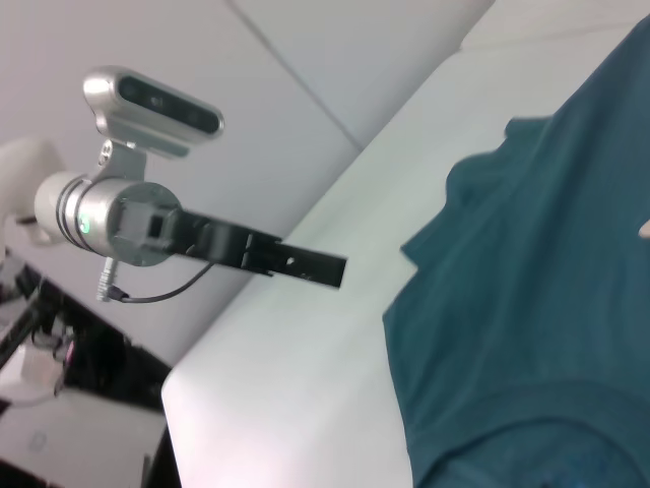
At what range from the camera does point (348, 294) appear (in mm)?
618

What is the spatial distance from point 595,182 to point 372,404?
0.763ft

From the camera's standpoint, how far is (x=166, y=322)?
87.9cm

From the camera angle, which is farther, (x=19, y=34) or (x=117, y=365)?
(x=117, y=365)

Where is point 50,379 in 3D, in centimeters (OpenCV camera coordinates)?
(-78.7, 37.3, 174.3)

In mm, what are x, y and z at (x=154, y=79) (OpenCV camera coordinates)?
(-223, -211, 785)

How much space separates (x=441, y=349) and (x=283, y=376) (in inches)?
8.23

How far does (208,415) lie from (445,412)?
1.127 ft

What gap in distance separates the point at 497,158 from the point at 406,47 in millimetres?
361

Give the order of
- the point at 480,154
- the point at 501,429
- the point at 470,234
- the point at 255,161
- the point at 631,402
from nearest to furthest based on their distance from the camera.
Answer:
the point at 631,402 < the point at 501,429 < the point at 470,234 < the point at 480,154 < the point at 255,161

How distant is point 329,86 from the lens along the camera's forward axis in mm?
846

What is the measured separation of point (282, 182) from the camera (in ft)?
2.838

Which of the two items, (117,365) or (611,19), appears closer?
(611,19)

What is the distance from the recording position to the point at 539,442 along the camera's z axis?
345 millimetres

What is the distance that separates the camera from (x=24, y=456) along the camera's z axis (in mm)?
1787

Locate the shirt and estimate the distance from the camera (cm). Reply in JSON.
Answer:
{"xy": [538, 254], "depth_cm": 44.0}

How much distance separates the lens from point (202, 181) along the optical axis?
83.6 cm

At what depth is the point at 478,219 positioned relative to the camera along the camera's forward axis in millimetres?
516
